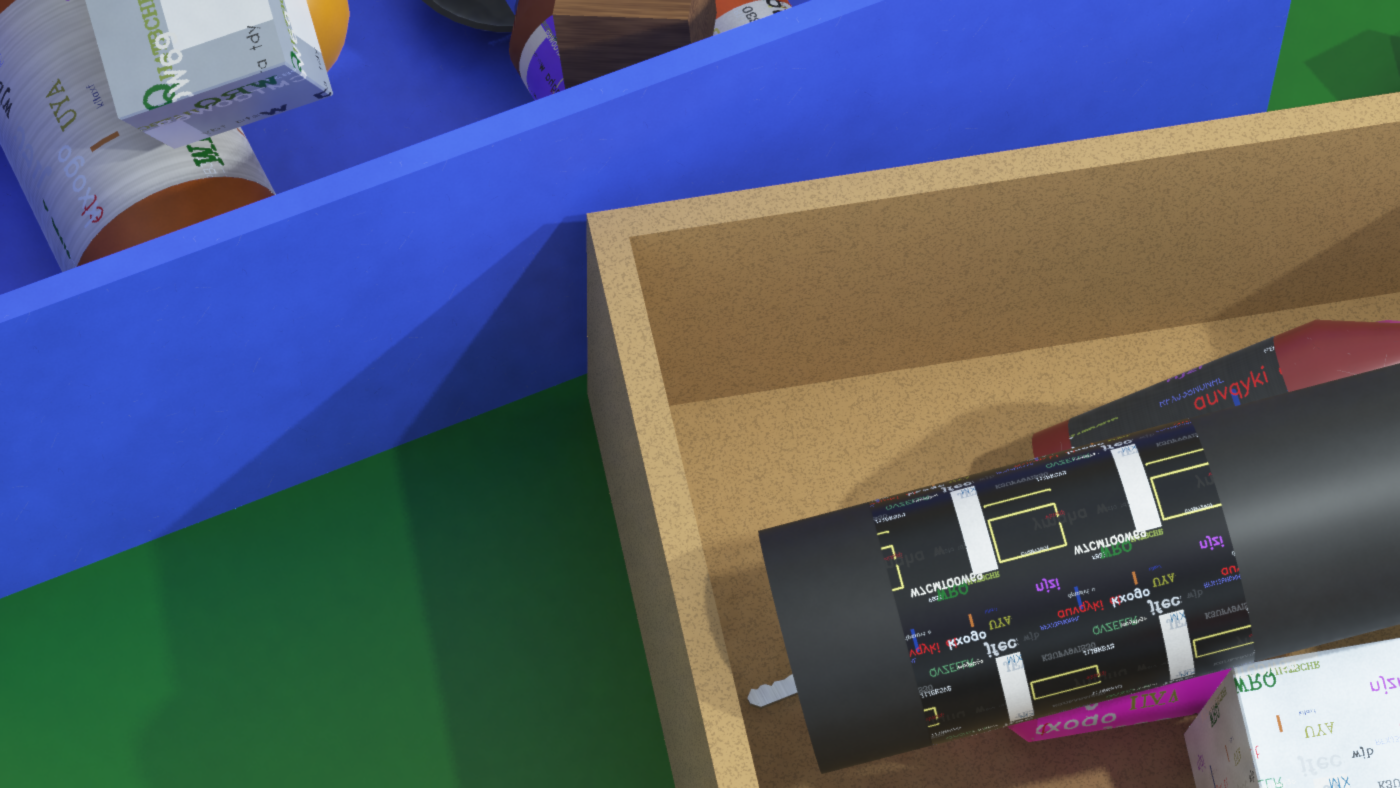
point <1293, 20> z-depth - 5.6 feet.
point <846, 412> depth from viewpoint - 5.2 feet.
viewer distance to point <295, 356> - 5.0 feet.
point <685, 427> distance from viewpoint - 5.2 feet.
